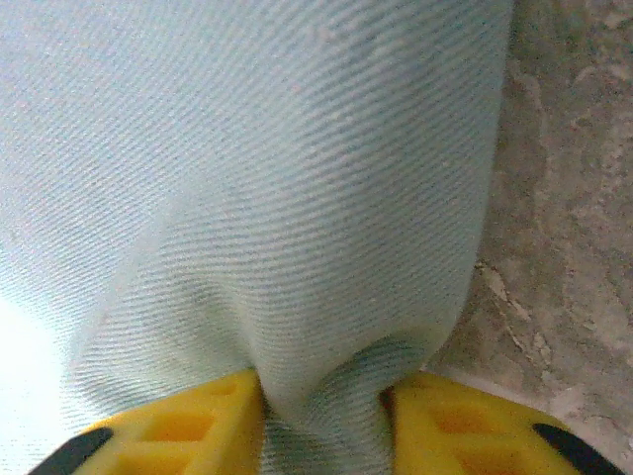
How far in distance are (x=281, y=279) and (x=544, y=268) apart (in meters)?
0.055

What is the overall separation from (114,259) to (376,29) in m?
0.076

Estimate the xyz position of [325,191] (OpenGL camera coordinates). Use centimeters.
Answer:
(0.1, 0.8, -6.3)

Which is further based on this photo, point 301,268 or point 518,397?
point 518,397

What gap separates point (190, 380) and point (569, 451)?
8.0 centimetres

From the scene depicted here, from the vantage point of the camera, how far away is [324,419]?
0.257 ft

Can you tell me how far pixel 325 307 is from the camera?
0.071m

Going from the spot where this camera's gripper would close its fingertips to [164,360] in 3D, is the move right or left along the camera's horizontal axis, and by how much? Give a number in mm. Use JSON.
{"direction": "left", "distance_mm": 38}

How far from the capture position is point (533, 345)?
0.283 feet

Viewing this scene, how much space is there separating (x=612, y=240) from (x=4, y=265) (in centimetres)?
14.3

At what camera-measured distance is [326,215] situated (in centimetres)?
6.5

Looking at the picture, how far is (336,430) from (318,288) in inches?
1.23

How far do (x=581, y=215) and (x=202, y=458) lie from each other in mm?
79

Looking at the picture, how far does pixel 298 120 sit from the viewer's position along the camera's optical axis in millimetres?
63

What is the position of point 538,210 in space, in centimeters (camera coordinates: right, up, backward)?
(4.4, 0.6, -7.7)

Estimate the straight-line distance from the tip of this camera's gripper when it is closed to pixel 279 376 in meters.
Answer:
0.019

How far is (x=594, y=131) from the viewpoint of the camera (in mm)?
68

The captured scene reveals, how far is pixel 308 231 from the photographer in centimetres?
6.6

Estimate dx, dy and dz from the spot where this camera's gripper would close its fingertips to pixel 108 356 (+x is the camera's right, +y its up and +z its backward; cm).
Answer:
(-5.3, 0.6, -0.1)

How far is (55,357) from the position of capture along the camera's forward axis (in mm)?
107

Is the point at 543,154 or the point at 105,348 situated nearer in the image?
the point at 543,154

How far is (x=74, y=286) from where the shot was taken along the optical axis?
0.323ft

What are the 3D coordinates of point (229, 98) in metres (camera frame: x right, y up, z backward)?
(-0.016, 0.025, -0.069)
